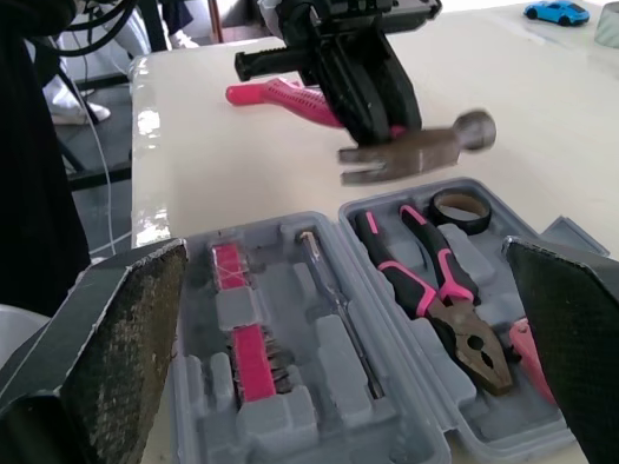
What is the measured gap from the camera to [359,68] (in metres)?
0.24

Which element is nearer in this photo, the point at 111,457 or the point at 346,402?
the point at 111,457

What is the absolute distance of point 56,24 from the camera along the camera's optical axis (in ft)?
1.02

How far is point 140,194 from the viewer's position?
0.41m

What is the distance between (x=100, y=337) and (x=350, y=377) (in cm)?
19.1

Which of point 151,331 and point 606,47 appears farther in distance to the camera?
point 606,47

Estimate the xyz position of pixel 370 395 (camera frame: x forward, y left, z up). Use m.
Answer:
(0.230, -0.030, -0.081)

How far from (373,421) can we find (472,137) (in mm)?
143

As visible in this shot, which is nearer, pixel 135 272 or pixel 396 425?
pixel 135 272

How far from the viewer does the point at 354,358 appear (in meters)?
0.24

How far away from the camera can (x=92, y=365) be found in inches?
2.35

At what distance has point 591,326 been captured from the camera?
0.237ft

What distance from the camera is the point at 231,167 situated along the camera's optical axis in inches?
16.96

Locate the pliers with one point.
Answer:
(469, 337)

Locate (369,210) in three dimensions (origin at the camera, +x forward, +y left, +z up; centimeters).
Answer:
(33.6, -4.3, 1.6)

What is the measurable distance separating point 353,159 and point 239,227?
12.8cm

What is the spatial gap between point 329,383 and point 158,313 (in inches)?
6.65

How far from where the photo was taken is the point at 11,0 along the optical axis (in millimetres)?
290
